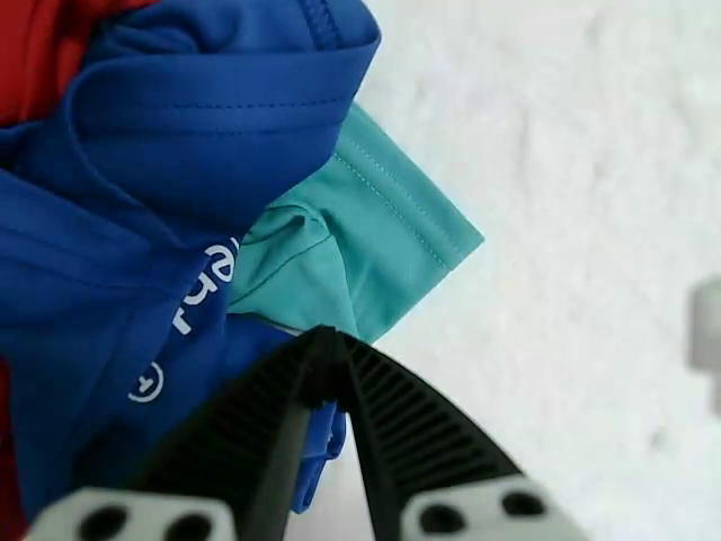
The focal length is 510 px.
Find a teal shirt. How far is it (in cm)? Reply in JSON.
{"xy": [379, 242], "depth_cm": 17.7}
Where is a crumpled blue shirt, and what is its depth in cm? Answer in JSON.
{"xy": [147, 147], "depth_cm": 12.7}
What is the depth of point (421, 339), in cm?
18.6
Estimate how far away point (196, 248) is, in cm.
15.7
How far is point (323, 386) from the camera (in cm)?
12.1
